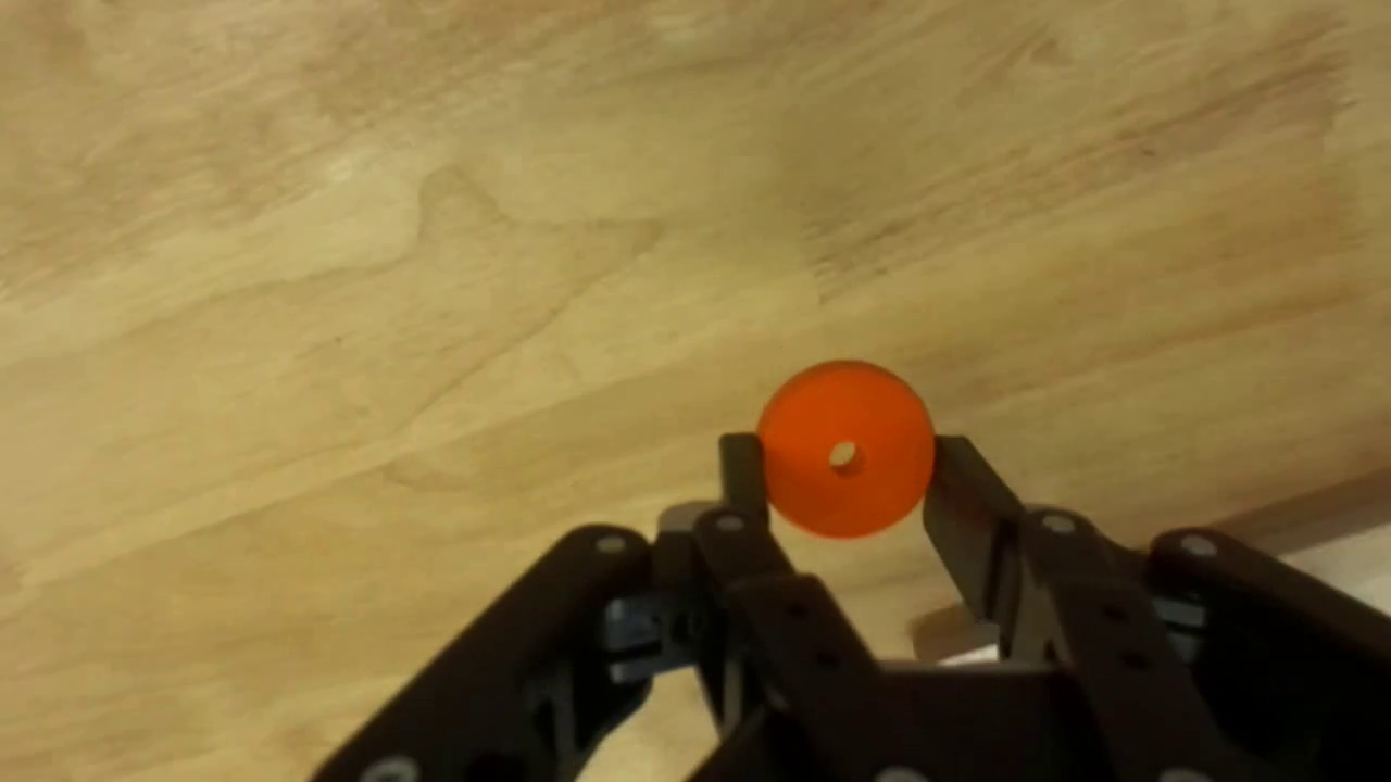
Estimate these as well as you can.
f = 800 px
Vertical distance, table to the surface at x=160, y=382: 0 centimetres
